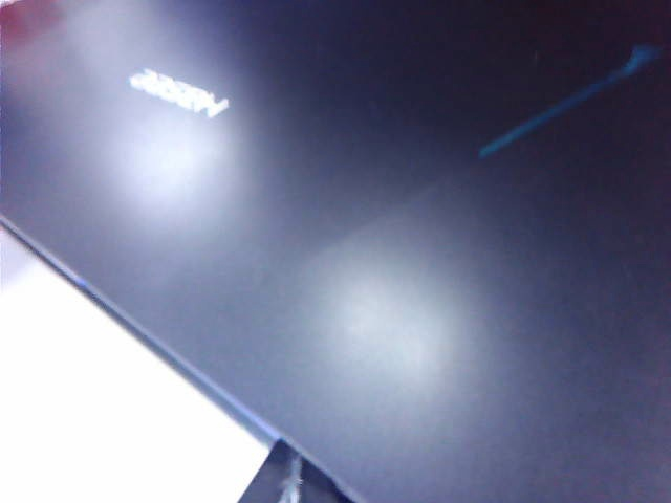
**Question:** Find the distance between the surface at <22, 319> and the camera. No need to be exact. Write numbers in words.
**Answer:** eight inches

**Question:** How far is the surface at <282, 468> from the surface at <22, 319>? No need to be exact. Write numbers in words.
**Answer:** seven inches

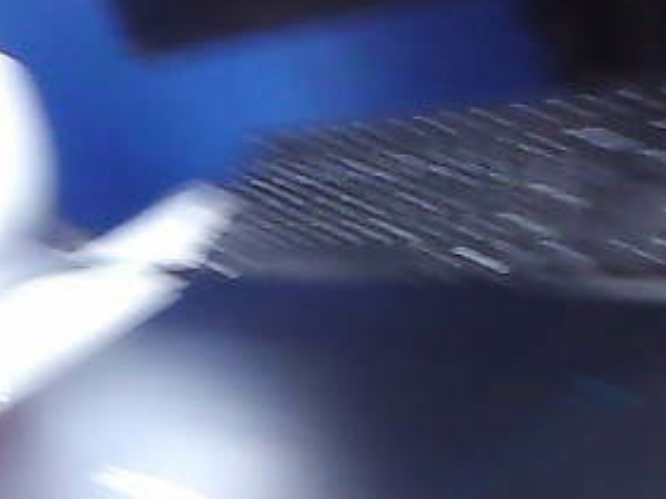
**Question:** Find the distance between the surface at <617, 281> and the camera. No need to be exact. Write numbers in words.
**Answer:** eighteen inches

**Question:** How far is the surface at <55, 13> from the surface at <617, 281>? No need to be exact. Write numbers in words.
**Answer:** twenty-six inches

